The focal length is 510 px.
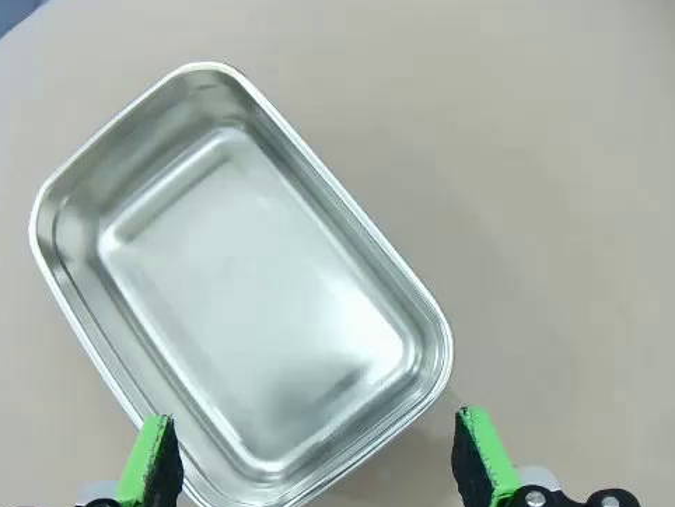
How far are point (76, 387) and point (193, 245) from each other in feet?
0.351

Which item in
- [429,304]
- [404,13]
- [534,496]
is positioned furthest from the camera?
[404,13]

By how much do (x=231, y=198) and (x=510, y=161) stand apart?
0.149 meters

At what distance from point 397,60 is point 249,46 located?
3.38 inches

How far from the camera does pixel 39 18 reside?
300mm

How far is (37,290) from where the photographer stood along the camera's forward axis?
0.266 meters

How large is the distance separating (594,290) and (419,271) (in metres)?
0.095

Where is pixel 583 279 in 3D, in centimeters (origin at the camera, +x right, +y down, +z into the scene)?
(12.9, 1.2, 24.6)

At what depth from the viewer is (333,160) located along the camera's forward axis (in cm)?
26.5

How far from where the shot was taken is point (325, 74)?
0.273 metres

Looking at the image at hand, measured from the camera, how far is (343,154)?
26.5cm

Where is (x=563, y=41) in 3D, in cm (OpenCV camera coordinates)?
(13.5, -12.9, 26.8)

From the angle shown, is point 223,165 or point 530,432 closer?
point 530,432

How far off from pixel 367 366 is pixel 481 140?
0.133 meters

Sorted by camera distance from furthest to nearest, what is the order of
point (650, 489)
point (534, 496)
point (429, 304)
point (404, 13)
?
point (404, 13), point (650, 489), point (429, 304), point (534, 496)

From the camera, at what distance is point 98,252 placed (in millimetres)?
267

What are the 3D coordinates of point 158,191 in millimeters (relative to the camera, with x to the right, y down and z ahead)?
(-99, -35, 269)

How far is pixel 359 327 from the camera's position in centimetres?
25.0

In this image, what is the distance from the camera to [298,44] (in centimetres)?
27.8

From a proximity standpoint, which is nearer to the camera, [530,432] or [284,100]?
[530,432]

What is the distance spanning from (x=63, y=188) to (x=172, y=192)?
6.2 centimetres

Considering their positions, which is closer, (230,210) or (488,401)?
(488,401)

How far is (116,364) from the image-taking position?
21.2 centimetres
